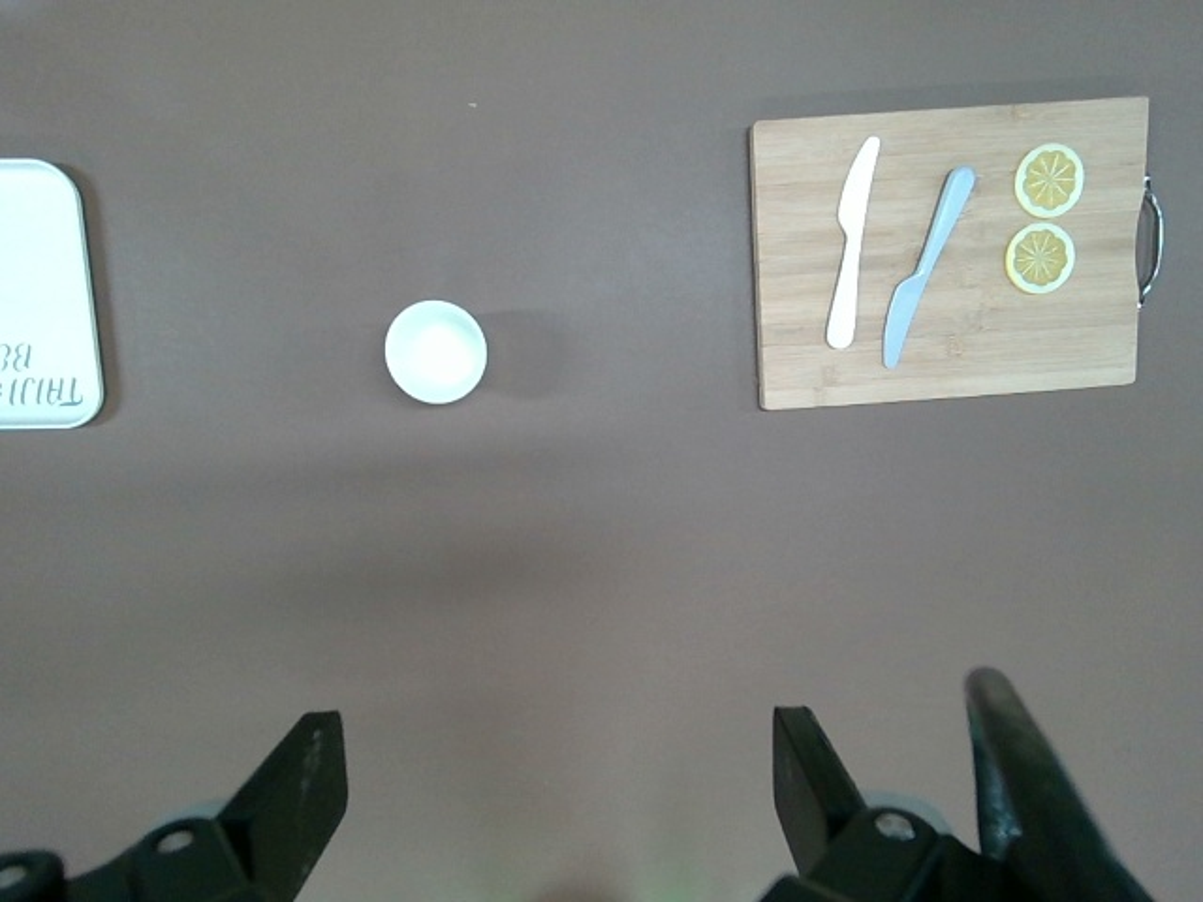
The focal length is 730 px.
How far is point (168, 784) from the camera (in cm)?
68.1
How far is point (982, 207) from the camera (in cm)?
60.8
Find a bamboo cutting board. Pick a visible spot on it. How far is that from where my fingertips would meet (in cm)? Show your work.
Where the fingertips would meet: pixel (557, 718), depth ~ 16.4 cm
Bamboo cutting board: pixel (984, 337), depth ~ 62.6 cm
Ahead = object depth - fingertip depth = 62.6 - 16.4 = 46.2 cm
Right of the fingertips ~ 33.8 cm
Down from the fingertips ~ -16.1 cm
Straight-line distance = sqrt(ahead**2 + right**2 + down**2) = sqrt(46.2**2 + 33.8**2 + (-16.1)**2) = 59.5 cm
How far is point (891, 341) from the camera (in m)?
0.62
